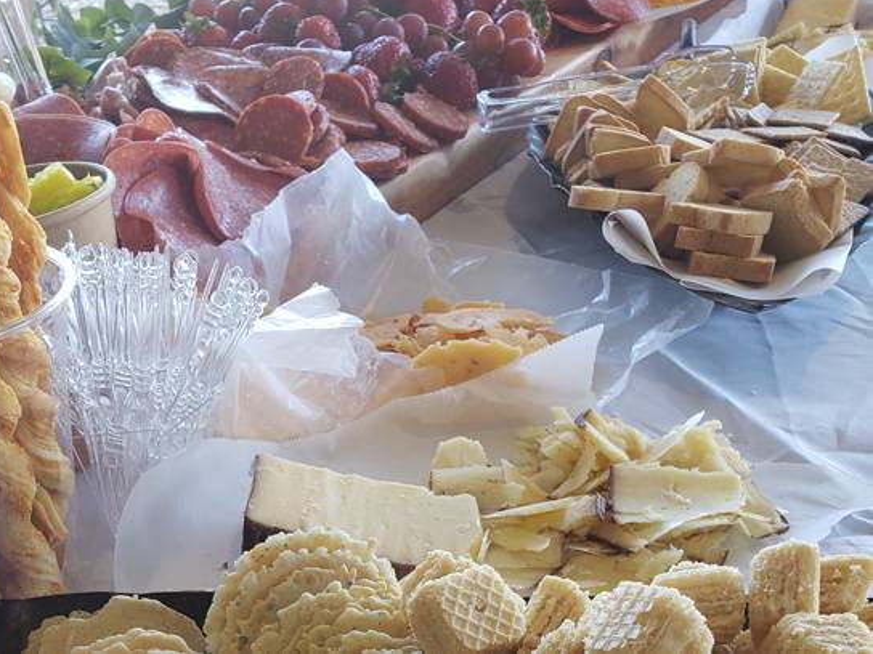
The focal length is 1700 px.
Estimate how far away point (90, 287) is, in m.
0.67
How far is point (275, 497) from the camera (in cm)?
61.6
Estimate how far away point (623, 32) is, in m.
1.22
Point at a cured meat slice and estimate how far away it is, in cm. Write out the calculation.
Pixel: (231, 189)
Endpoints: (196, 151), (254, 213)
Size in the image = √((254 - 196)² + (213 - 151)²) = 85 px
Actual size ≈ 4.4 cm
Distance = focal length · actual size / size in the image = 1700 · 4.4 / 85 = 88.0 cm
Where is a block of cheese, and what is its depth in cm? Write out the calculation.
Pixel: (358, 512)
Endpoints: (249, 496), (480, 531)
Size in the image = √((480 - 249)² + (531 - 496)²) = 234 px
Actual size ≈ 8.5 cm
Distance = focal length · actual size / size in the image = 1700 · 8.5 / 234 = 61.8 cm
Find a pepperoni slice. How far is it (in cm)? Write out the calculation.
Pixel: (275, 127)
Endpoints: (236, 125), (312, 130)
Size in the image = √((312 - 236)² + (130 - 125)²) = 76 px
Actual size ≈ 4.1 cm
Distance = focal length · actual size / size in the image = 1700 · 4.1 / 76 = 91.7 cm
